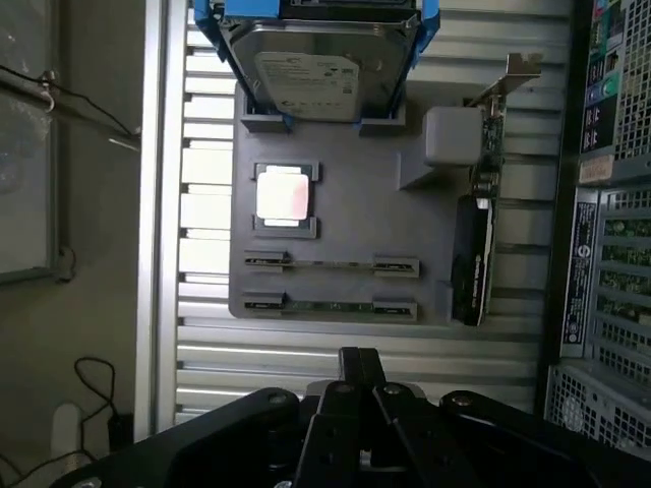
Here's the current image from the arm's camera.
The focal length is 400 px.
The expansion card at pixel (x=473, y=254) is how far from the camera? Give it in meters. 0.273 m
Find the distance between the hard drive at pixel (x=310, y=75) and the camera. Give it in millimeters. 246 mm
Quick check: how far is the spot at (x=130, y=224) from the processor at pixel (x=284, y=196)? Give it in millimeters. 1050 mm
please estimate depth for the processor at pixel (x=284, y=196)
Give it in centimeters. 33.0 cm
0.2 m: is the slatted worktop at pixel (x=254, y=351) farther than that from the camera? yes
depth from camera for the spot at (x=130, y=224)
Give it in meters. 1.218 m
